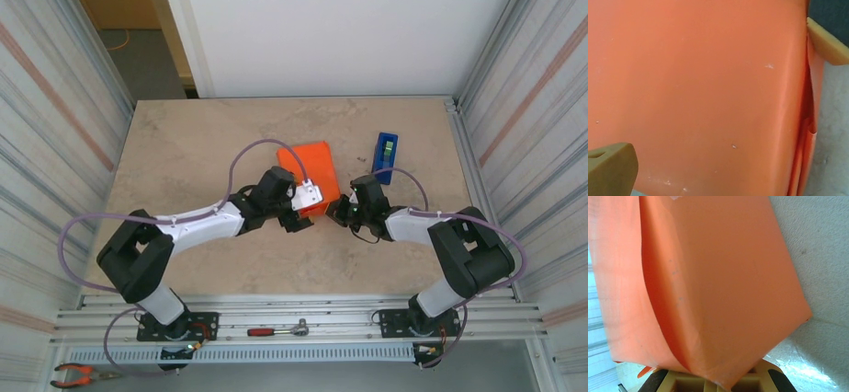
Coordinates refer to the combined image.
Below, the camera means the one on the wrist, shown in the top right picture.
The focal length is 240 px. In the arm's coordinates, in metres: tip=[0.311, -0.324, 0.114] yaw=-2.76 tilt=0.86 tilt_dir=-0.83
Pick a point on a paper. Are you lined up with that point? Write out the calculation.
Paper: at (692, 83)
Spot straight below the gripper: (771, 149)
Offset right in the image ≈ -0.047 m
Offset up in the image ≈ 0.037 m
Image right, in the arm's axes = (cos(yaw), sin(yaw)) = (cos(-2.76), sin(-2.76)) = (-0.928, -0.372)
Image up, in the arm's axes = (-sin(yaw), cos(yaw)) = (0.372, -0.928)
Move = offset right × image right + offset up × image up = -0.047 × (-0.928, -0.372) + 0.037 × (0.372, -0.928) = (0.057, -0.017) m
New position = tip + move = (0.311, -0.324) + (0.057, -0.017) = (0.368, -0.341) m
Length of the move = √(0.057² + (-0.017)²) = 0.059 m
Lined up (within 0.02 m)? 0.059 ≥ 0.02, so no
